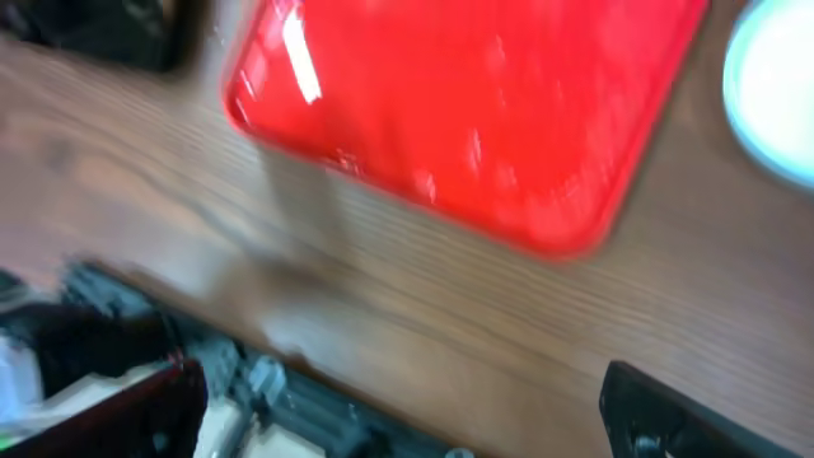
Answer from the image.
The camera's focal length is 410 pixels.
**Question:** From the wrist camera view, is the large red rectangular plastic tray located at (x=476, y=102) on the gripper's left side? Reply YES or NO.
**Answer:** NO

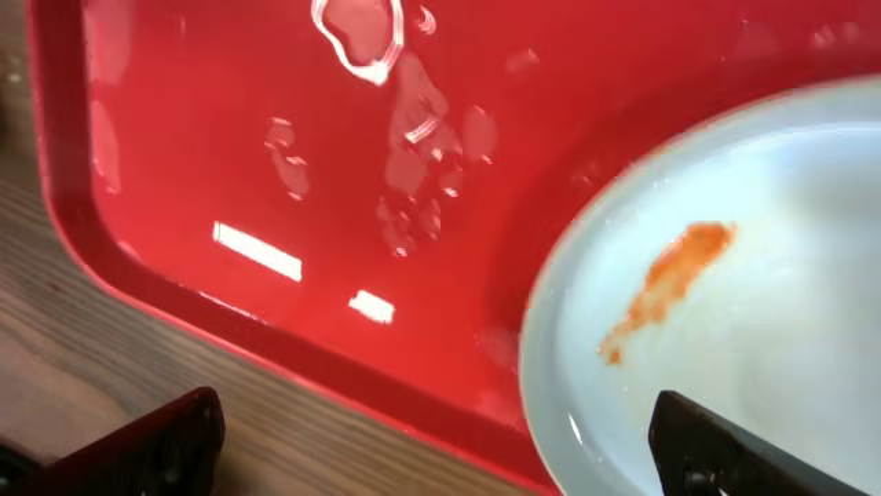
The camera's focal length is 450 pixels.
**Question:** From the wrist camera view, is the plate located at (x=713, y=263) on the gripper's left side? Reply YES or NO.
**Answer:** NO

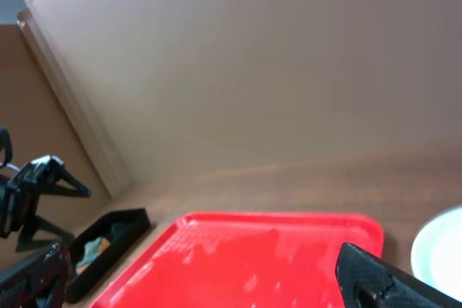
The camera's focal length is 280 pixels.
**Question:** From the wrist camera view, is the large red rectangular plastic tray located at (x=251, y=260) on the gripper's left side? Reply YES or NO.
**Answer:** NO

